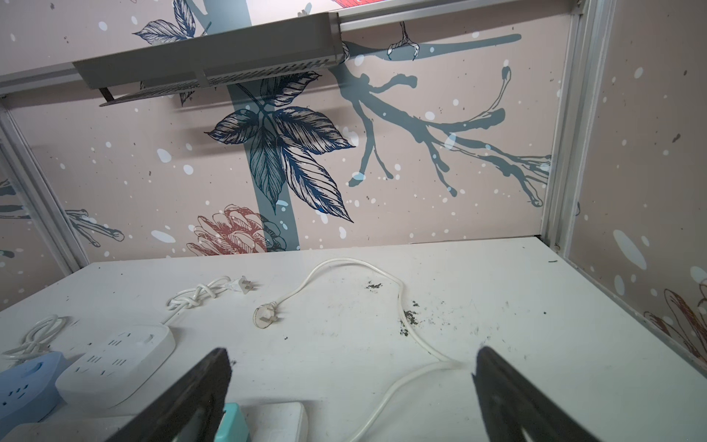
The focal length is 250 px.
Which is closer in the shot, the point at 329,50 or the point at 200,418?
the point at 200,418

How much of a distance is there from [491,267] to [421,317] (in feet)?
0.58

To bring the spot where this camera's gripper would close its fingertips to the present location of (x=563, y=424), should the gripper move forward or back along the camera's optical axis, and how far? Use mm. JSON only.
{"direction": "back", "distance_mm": 34}

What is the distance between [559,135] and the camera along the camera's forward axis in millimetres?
470

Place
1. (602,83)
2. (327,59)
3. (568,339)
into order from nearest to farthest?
(568,339)
(327,59)
(602,83)

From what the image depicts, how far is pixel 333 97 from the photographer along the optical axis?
0.51 meters

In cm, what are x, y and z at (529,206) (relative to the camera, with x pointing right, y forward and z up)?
(37.9, 53.1, 2.0)

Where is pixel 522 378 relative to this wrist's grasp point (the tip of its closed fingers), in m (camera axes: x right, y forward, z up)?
(0.053, -0.018, 0.004)

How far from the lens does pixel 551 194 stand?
50.7cm

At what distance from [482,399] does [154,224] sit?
2.596 ft

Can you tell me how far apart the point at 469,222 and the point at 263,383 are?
487mm

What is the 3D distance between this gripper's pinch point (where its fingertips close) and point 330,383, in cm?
23.1

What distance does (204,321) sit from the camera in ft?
1.34

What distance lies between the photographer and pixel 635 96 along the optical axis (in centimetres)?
34.7

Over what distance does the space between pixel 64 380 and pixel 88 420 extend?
9.2 cm

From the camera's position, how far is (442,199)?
0.55 meters

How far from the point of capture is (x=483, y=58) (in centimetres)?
45.3

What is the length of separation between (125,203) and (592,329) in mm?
951

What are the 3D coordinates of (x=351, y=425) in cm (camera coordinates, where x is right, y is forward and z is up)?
(-0.1, 24.4, -19.2)

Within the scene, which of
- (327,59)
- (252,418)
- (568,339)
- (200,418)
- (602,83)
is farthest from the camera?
(602,83)

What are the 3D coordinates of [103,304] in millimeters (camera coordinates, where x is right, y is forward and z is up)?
(-492, 489, -161)

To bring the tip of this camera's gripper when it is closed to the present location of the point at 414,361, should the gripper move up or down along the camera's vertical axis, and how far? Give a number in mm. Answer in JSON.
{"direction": "down", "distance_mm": 112}

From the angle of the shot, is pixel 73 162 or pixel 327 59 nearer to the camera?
pixel 327 59

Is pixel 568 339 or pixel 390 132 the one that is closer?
pixel 568 339

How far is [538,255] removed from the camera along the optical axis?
453mm

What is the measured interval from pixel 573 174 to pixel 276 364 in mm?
594

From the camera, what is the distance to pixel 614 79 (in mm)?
379
